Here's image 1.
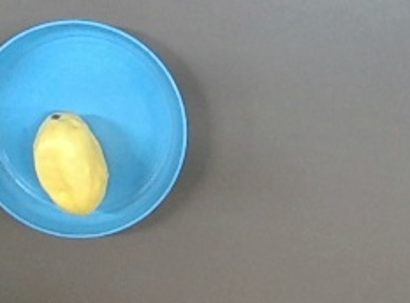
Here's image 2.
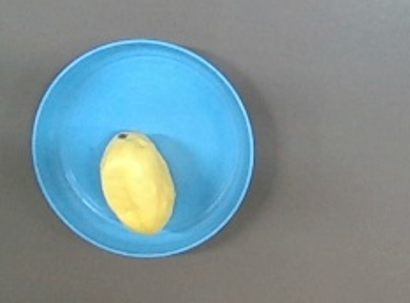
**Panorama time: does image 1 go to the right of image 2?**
yes

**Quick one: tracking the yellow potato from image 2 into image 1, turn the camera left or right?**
left

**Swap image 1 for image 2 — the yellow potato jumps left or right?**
right

